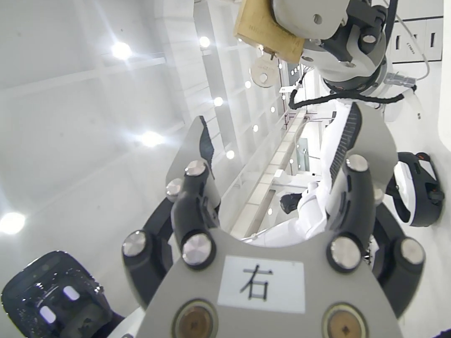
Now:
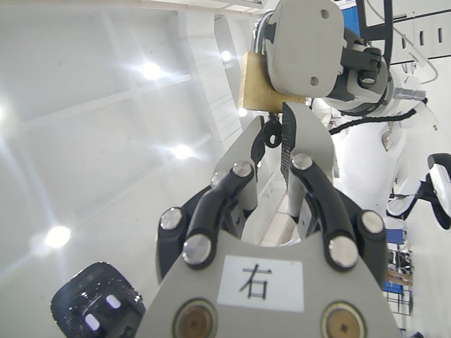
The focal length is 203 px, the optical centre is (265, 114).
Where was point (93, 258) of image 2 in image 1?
[49, 246]
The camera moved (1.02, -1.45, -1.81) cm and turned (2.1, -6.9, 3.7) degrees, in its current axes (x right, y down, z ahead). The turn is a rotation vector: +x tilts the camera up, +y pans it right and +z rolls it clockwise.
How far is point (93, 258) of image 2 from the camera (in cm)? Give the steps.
In image 1: (49, 246)
Lens distortion: too large to triangulate
Estimated depth ≈ 224.3 cm
